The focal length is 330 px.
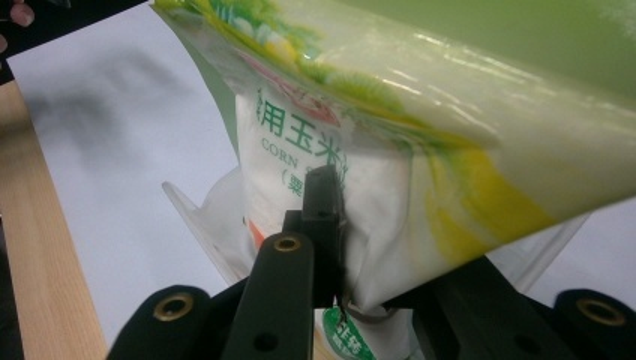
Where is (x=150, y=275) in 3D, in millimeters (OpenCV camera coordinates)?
(-112, 64, 218)

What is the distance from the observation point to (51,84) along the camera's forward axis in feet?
1.395

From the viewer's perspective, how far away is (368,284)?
7.5 centimetres

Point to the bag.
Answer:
(420, 150)

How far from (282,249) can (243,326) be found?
0.91 inches

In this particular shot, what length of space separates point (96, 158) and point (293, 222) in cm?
30.4

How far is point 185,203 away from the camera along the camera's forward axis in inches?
10.00

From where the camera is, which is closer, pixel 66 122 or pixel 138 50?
pixel 66 122

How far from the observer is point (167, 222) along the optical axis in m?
0.245

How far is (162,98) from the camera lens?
360mm

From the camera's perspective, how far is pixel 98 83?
409 millimetres

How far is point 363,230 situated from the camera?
81 mm

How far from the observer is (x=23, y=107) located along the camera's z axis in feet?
1.410

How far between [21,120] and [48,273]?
0.270 meters

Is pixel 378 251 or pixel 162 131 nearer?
pixel 378 251

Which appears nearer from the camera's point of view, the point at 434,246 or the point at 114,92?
the point at 434,246

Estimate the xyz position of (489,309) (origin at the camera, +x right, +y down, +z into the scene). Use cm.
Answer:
(3.0, 2.2, 5.6)

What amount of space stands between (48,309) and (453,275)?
28.8 cm
